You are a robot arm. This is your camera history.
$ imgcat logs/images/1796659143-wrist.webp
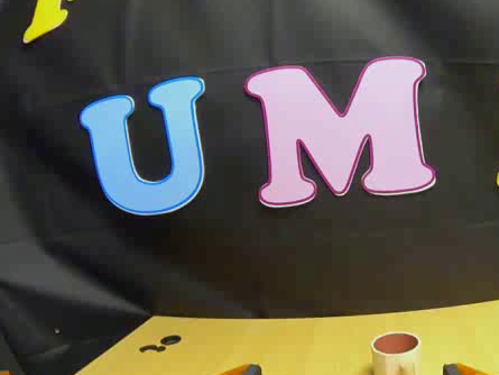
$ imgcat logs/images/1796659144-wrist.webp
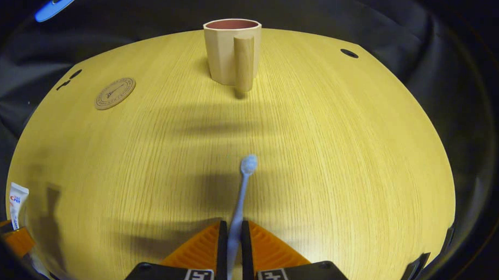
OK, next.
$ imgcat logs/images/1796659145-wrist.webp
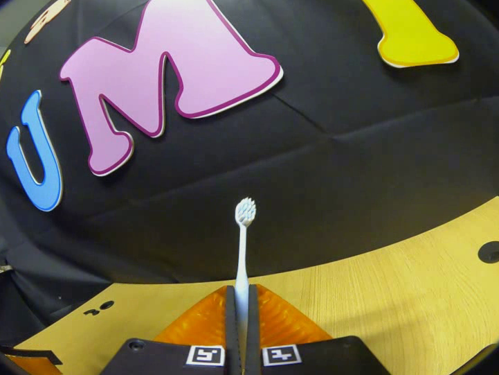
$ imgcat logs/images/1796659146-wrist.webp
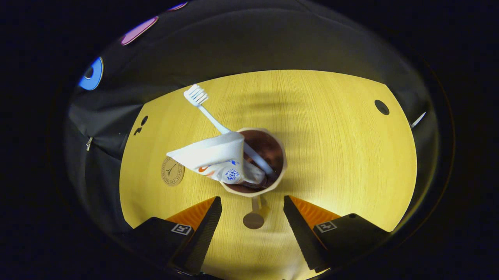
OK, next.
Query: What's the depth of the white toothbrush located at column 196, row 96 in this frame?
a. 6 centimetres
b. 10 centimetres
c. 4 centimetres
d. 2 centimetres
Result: b
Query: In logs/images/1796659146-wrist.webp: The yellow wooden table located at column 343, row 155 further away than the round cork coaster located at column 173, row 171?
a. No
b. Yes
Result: a
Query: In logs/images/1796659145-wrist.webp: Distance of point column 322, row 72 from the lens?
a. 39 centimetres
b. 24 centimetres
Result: b
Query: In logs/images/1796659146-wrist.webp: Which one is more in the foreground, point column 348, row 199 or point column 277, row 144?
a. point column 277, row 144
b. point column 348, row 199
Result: a
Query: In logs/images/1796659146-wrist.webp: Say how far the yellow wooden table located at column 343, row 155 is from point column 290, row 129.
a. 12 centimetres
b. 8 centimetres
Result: a
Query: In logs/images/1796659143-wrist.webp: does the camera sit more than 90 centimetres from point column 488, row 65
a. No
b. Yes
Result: a
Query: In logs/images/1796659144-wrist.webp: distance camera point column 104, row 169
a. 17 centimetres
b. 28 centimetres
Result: a
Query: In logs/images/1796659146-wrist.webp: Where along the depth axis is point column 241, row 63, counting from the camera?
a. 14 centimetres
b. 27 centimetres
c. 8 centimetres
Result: b
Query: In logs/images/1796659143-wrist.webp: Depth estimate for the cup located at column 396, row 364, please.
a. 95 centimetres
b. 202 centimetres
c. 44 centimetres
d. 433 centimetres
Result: c
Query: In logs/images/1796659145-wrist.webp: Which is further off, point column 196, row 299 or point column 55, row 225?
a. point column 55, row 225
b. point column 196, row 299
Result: a
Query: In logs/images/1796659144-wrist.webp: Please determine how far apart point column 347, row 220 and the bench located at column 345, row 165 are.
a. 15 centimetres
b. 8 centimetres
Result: b
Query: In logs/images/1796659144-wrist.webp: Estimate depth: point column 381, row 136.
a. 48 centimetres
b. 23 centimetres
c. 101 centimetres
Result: b
